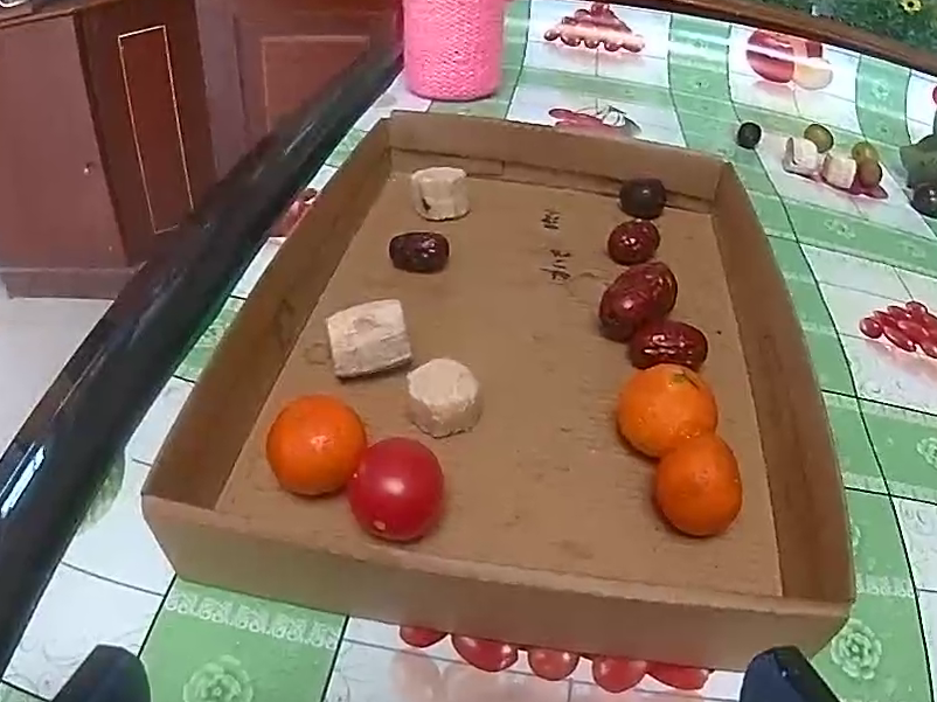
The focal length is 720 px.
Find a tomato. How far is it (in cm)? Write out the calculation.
Pixel: (396, 489)
Opposite edges: (357, 469), (443, 512)
Span in pixels = √((443 − 357)² + (512 − 469)²) = 96 px
Actual span ≈ 2.9 cm
Distance = focal length × actual span ÷ span in pixels = 720 × 2.9 ÷ 96 = 21.8 cm
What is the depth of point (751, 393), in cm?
27.9
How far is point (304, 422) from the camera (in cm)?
22.2
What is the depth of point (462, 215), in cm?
36.4
